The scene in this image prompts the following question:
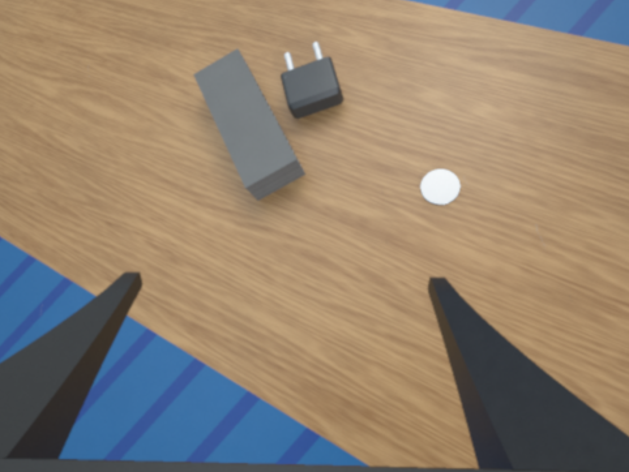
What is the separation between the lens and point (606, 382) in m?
0.197

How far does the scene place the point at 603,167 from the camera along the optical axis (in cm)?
22.3

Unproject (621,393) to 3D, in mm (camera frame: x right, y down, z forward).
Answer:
(133, 68, 194)

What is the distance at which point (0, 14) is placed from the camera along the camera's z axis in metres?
0.376

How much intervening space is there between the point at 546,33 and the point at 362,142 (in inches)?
4.75

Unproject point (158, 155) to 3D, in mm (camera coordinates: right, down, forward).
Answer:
(-104, -53, 291)

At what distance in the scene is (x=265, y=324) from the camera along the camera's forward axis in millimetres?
241

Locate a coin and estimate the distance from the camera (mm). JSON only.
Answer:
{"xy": [440, 187], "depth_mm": 238}

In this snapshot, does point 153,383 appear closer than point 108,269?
Yes

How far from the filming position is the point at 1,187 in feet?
1.039

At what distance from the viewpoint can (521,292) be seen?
0.215 meters

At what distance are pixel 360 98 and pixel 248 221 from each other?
101mm

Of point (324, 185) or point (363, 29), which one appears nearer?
point (324, 185)

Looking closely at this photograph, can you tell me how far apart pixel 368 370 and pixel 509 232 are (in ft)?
0.326

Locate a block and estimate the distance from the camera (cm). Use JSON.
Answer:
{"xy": [248, 125], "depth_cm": 25.7}

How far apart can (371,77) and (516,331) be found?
166mm

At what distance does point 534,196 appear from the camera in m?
0.227

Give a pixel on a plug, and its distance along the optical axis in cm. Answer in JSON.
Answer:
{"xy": [311, 85], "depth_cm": 25.9}

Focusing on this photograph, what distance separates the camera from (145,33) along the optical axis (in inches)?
12.90

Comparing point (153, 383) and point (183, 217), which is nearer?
point (153, 383)
